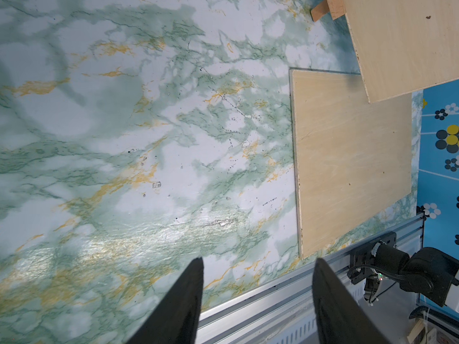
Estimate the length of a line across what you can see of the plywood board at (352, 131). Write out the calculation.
True span ≈ 29.9 cm
Endpoints: (350, 75), (356, 226)
Span in pixels = sqrt((356 - 350)^2 + (226 - 75)^2) = 151 px
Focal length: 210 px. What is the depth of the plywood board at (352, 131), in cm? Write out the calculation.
Depth = focal length * true span / span in pixels = 210 * 29.9 / 151 = 41.6 cm
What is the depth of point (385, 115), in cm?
51.9
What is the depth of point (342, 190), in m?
0.433
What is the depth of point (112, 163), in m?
0.212
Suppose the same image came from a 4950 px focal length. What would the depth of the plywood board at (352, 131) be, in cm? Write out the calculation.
Depth = focal length * true span / span in pixels = 4950 * 29.9 / 151 = 980.2 cm
